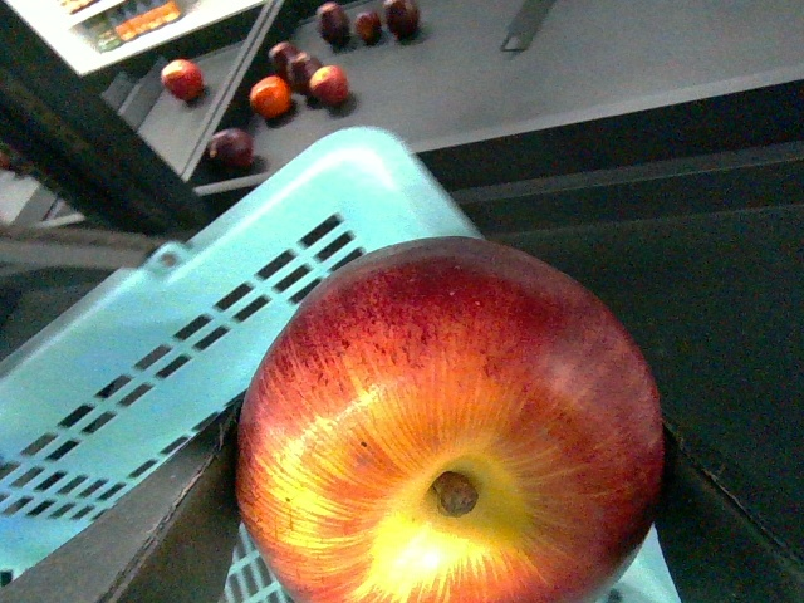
Q: Was the camera aimed too far right to have the maroon fruit seen at column 230, row 147 centred?
A: Yes
Q: If this photo were turned upside down, which would then appear lower in it: the maroon fruit seen at column 230, row 147 or the apple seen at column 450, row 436?
A: The maroon fruit
Q: Tap the maroon fruit seen at column 230, row 147 on its side nearest the apple. Does it scoot right or left as the camera sees it?
A: Left
Q: If the only one of the apple and the maroon fruit seen at column 230, row 147 left unmoved is the one nearest the lens, is the apple left unmoved?
A: Yes
